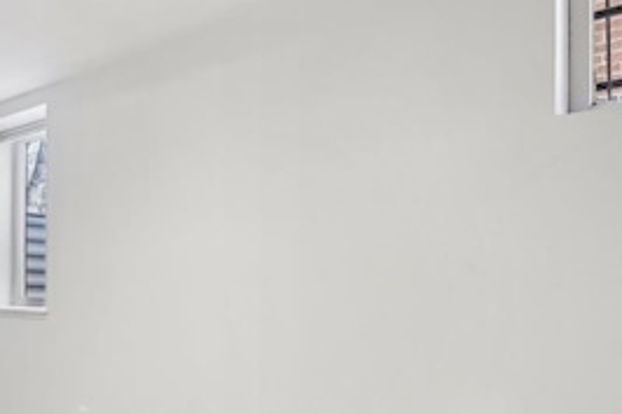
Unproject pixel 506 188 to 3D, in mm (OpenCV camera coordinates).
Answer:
(574, -43, 2361)

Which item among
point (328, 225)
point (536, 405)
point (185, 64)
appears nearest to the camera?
point (536, 405)

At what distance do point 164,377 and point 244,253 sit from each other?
2.40 feet

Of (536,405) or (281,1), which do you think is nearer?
(536,405)

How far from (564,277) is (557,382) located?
1.02 feet

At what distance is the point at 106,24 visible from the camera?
2.99 m

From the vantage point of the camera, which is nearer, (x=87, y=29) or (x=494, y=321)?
(x=494, y=321)

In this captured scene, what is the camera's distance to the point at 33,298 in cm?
438

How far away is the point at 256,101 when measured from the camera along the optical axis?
2.90 metres

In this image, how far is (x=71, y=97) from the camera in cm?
363

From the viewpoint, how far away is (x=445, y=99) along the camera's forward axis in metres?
2.49

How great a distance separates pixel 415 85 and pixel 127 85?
4.88ft

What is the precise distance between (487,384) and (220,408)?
1112 millimetres

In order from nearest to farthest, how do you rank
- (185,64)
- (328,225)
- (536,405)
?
(536,405) → (328,225) → (185,64)

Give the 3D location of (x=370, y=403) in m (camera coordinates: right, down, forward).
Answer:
(0.20, 0.70, 2.50)

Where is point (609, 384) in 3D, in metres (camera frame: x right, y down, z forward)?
(0.81, 0.51, 2.15)

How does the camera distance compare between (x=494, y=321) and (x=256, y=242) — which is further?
(x=256, y=242)

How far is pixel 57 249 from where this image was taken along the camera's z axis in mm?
3580

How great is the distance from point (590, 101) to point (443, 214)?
1.68 feet

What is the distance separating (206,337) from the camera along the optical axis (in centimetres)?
295

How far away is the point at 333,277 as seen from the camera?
2.63 metres

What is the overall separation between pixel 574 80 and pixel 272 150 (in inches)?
40.9

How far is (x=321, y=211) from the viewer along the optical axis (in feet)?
8.83
